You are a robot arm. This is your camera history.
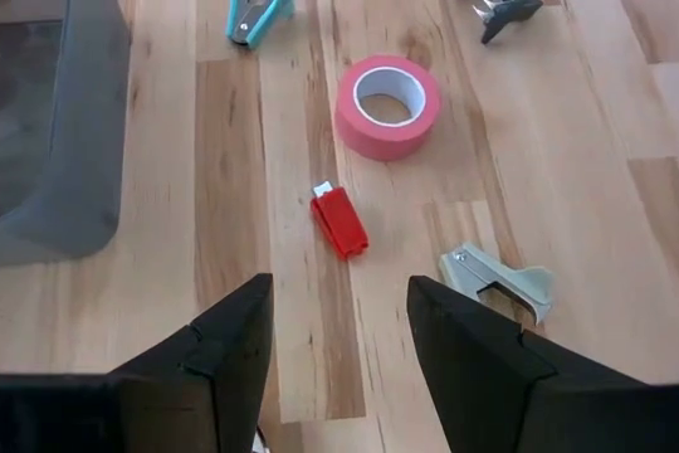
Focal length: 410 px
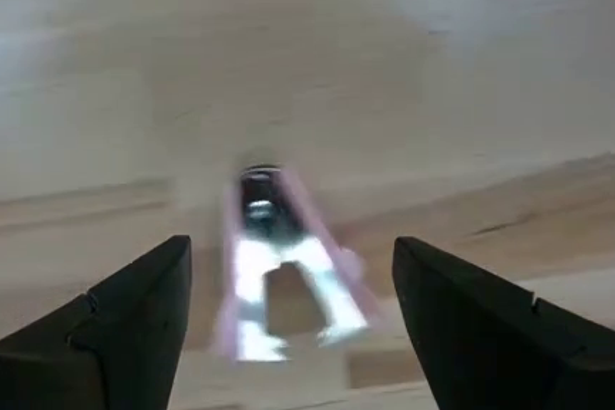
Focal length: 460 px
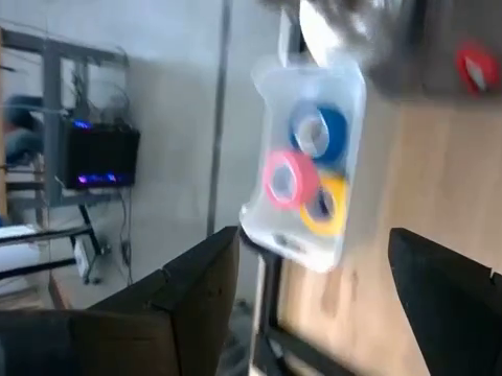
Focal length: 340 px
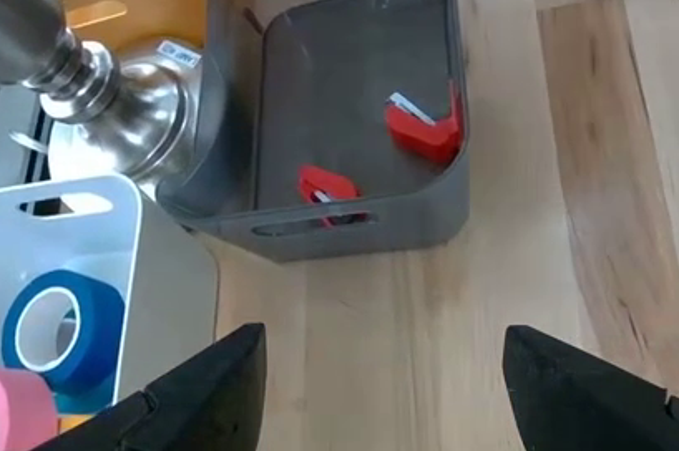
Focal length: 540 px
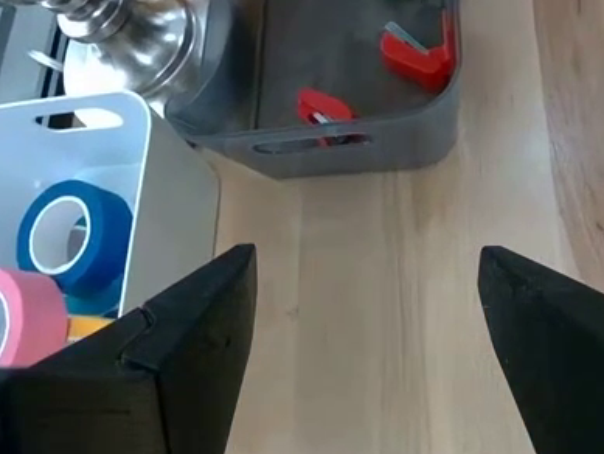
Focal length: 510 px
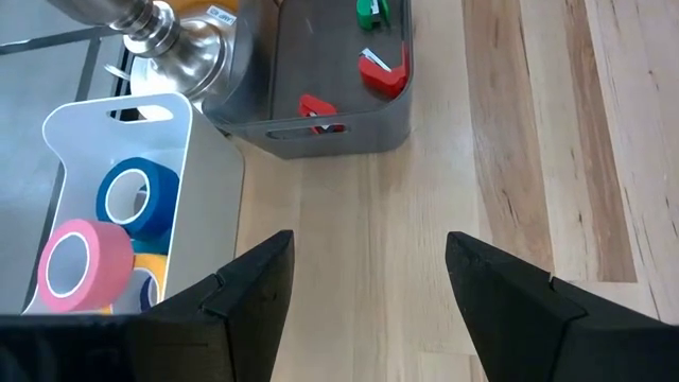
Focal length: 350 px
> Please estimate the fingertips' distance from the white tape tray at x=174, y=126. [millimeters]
Looks like 239 millimetres.
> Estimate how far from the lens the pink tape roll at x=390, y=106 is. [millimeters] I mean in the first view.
Somewhere near 268 millimetres.
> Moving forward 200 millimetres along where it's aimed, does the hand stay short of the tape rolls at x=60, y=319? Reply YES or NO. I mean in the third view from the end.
NO
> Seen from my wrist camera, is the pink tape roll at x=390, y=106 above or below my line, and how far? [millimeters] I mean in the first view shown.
Move 41 millimetres up.
